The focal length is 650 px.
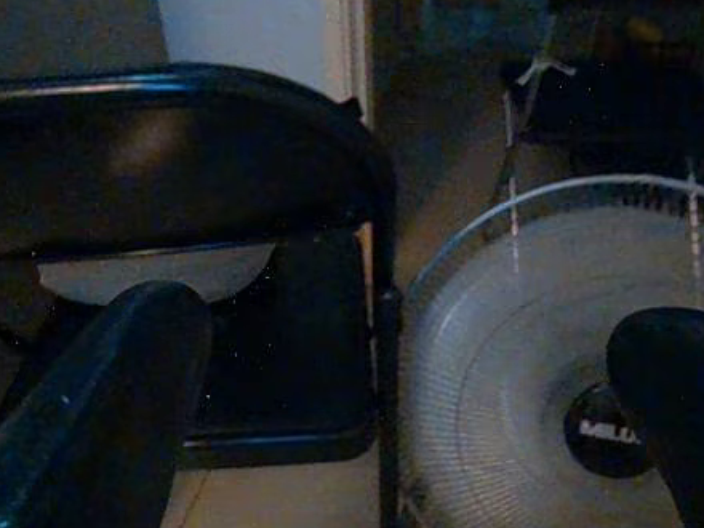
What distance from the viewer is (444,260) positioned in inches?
23.25

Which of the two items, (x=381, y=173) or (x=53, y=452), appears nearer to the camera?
(x=53, y=452)

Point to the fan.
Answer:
(605, 408)

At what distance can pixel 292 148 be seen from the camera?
42.3 centimetres

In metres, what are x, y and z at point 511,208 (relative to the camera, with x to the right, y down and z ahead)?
(0.136, -0.047, 0.550)

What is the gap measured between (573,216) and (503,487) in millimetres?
252

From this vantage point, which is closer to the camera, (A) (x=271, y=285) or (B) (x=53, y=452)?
(B) (x=53, y=452)

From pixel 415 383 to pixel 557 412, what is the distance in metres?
0.130

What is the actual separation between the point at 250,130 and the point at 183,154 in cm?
5.0

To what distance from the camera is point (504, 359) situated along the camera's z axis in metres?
0.571

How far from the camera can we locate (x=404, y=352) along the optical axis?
0.607 metres

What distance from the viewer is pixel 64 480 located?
0.060 m

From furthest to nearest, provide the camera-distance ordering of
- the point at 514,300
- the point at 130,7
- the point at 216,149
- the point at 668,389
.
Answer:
1. the point at 130,7
2. the point at 514,300
3. the point at 216,149
4. the point at 668,389

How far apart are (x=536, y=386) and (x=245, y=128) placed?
1.097 feet

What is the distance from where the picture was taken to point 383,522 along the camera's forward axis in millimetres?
609

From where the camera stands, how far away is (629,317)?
0.326ft

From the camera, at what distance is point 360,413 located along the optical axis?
1.875 feet

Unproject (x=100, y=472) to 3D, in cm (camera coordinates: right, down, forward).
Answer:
(-2.5, 2.1, 6.5)
